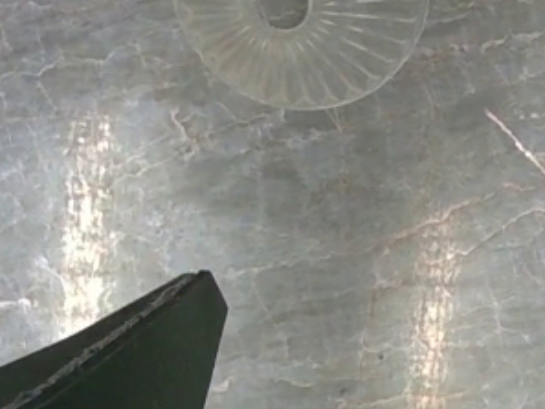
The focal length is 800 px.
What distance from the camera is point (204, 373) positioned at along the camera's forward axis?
147 mm

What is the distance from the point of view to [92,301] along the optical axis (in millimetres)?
387

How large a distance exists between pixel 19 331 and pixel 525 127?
0.846 feet

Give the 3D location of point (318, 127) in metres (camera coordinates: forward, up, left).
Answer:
(0.385, 0.037, -0.023)

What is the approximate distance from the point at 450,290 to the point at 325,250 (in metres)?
0.069

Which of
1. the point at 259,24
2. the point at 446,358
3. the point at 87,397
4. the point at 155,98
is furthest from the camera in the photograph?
the point at 446,358

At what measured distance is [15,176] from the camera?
1.236 feet

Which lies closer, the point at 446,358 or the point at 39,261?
the point at 39,261

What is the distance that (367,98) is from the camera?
38.6 centimetres

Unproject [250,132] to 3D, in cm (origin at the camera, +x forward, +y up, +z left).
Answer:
(38.3, 3.4, 0.8)

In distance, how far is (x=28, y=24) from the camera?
36.8cm

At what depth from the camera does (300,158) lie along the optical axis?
38.7 cm

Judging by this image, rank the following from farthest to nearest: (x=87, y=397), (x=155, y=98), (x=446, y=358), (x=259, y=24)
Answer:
(x=446, y=358) → (x=155, y=98) → (x=259, y=24) → (x=87, y=397)

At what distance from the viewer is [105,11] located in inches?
14.56

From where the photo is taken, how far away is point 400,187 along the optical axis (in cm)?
39.3

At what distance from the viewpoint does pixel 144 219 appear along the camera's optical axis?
0.384 meters

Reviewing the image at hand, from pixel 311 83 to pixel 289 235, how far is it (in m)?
0.095

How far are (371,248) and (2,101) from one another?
6.96 inches

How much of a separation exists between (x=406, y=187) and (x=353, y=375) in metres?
0.099

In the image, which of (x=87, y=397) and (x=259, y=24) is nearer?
(x=87, y=397)

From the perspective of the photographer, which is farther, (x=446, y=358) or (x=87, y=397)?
(x=446, y=358)

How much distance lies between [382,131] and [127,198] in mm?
122

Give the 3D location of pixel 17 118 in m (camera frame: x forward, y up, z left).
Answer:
(0.374, 0.038, 0.106)
